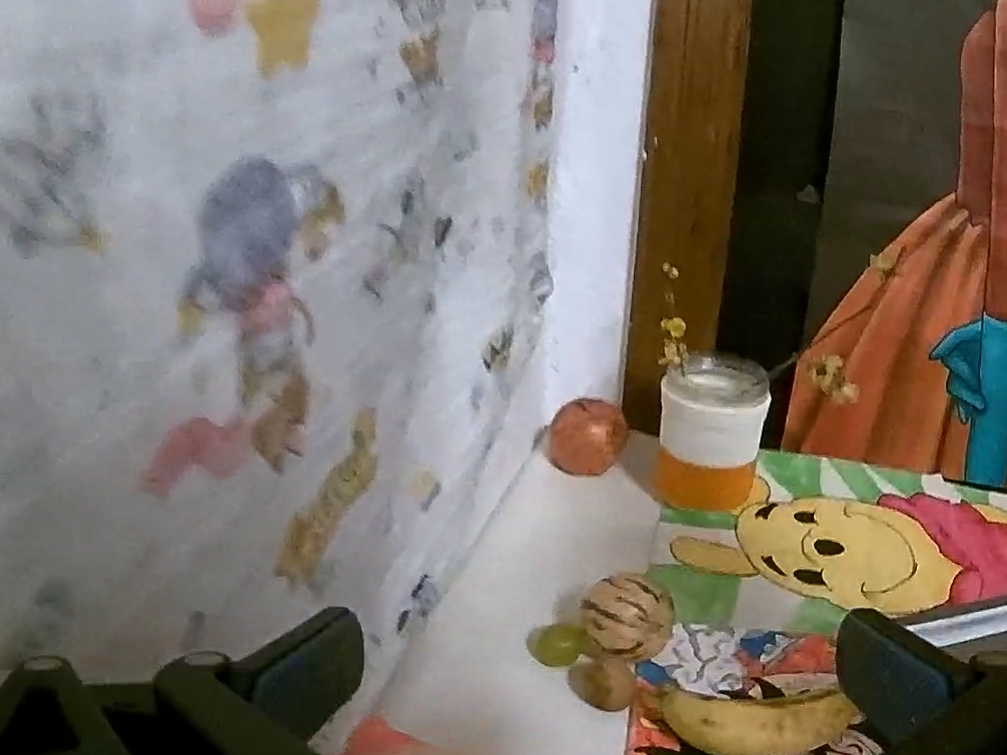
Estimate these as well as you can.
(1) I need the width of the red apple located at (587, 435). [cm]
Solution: Close to 6.1 cm.
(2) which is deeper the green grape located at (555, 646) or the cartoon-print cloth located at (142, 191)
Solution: It would be the green grape.
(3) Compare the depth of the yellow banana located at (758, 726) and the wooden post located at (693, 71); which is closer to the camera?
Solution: The yellow banana is closer to the camera.
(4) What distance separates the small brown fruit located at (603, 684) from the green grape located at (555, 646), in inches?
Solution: Roughly 1.6 in.
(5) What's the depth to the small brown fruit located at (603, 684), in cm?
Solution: It's 35.7 cm away.
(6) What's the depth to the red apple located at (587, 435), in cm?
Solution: 57.4 cm or so.
